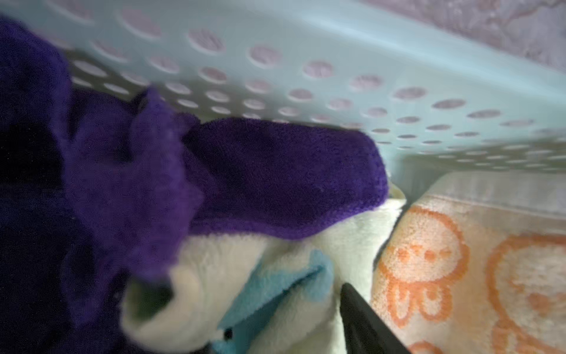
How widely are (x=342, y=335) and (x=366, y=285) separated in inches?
0.99

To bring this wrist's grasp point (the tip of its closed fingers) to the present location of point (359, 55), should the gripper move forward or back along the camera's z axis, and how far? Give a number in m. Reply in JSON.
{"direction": "back", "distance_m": 0.045}

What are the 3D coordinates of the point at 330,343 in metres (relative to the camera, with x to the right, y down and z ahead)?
(0.023, 0.065, 0.085)

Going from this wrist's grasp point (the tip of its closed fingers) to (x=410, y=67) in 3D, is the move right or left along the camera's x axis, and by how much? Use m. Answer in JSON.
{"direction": "right", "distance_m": 0.035}

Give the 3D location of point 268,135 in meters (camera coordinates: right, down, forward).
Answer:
(-0.004, -0.020, 0.089)

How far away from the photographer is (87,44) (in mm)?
61

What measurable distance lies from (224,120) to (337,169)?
0.054 meters

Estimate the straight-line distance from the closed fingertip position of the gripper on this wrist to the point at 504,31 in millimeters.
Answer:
246

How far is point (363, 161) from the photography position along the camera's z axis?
87 mm

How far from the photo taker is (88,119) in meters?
0.068

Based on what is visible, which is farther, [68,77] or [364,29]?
[68,77]

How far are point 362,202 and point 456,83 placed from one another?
0.048 m

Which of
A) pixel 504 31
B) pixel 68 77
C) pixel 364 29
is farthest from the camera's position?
pixel 504 31

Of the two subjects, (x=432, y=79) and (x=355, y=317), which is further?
(x=355, y=317)

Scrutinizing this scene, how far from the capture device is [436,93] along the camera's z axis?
0.192ft

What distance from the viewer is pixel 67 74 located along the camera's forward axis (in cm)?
6.4

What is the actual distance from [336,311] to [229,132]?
88 mm

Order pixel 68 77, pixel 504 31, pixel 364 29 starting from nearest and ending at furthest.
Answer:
pixel 364 29 < pixel 68 77 < pixel 504 31

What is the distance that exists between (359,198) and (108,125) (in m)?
0.100

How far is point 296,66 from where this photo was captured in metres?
0.056

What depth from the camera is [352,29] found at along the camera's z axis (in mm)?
44

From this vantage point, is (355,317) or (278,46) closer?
(278,46)

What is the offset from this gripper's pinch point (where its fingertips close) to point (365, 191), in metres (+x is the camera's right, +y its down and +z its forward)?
(0.039, -0.047, -0.008)

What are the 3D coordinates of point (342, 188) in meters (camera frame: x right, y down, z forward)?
(0.029, 0.003, 0.088)

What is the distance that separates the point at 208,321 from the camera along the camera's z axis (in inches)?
2.39

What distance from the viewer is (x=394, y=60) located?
49mm

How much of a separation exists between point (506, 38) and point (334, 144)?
189mm
